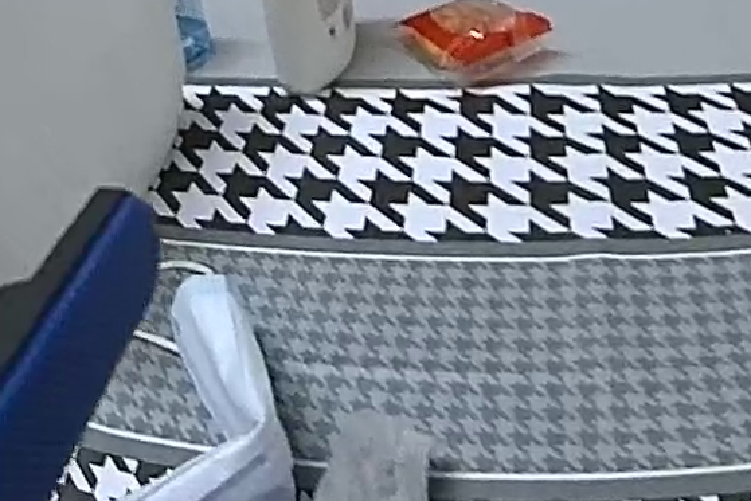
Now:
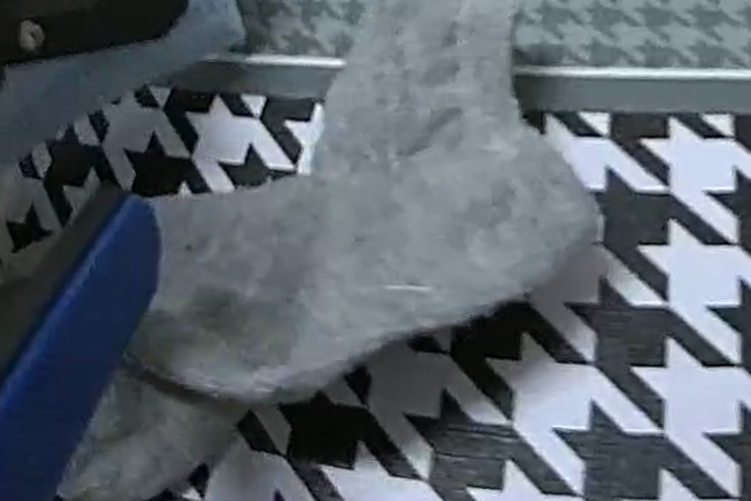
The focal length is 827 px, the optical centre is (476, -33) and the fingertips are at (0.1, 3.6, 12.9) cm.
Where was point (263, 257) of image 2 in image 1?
out of view
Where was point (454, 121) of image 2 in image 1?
out of view
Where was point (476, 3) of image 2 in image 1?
[406, 447]
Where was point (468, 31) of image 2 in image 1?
[401, 466]
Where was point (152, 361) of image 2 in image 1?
out of view
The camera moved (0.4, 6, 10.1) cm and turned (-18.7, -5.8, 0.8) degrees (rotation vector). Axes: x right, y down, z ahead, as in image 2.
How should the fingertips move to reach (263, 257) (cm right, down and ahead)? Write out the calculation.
Match in image 1: out of view, so can't triangulate
Depth by eye ≈ 13.3 cm
Right of the camera ≈ -3.7 cm
Down from the camera ≈ 5.0 cm
From the fingertips = (right, down, depth) − fingertips = (-3.7, 5.0, 13.3) − (0.1, 3.6, 12.9) = (-3.8, 1.4, 0.4) cm
Between the fingers? maybe
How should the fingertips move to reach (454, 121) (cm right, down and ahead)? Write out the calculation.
Match in image 1: out of view, so can't triangulate
Depth by eye ≈ 13.5 cm
Right of the camera = (x − centre x) × depth / focal length = (454 − 476) × 13.5 / 827 = -0.4 cm
Down from the camera = (y − centre y) × depth / focal length = (121 − (-33)) × 13.5 / 827 = 2.5 cm
From the fingertips = (right, down, depth) − fingertips = (-0.4, 2.5, 13.5) − (0.1, 3.6, 12.9) = (-0.5, -1.1, 0.6) cm
Between the fingers? maybe
